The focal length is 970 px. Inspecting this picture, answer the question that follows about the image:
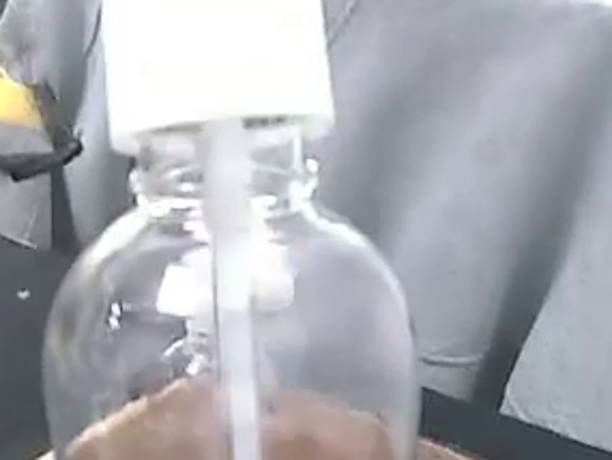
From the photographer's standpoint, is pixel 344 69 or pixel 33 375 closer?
pixel 33 375

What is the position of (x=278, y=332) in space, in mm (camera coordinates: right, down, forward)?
(-3, 11, 100)

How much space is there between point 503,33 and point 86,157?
315 mm

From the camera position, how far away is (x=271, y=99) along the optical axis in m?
0.097

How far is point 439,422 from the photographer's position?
0.444 metres

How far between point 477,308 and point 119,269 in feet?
1.820

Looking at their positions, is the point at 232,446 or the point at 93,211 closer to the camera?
the point at 232,446

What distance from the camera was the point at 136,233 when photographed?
0.336ft

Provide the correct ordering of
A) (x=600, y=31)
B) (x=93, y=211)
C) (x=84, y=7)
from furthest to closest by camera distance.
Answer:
(x=93, y=211)
(x=84, y=7)
(x=600, y=31)

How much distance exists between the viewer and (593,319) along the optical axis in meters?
0.638

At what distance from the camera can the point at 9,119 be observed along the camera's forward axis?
169 mm

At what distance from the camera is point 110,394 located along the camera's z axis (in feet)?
0.336

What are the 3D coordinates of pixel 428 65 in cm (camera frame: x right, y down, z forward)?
(7.4, -9.9, 60.9)

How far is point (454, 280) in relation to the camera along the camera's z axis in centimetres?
63.1

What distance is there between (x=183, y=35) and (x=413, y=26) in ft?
1.727

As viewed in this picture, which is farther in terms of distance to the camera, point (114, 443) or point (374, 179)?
point (374, 179)

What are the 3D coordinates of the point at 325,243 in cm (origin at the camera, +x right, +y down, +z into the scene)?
(0.2, 0.2, 10.4)

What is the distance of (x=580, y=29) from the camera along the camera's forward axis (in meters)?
0.581

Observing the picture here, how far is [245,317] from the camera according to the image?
3.90 inches

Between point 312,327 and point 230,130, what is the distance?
0.022 m

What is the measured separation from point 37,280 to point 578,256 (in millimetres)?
338

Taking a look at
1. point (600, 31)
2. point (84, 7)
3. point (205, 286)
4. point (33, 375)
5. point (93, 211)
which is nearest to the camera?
point (205, 286)

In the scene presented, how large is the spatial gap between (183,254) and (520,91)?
0.520m
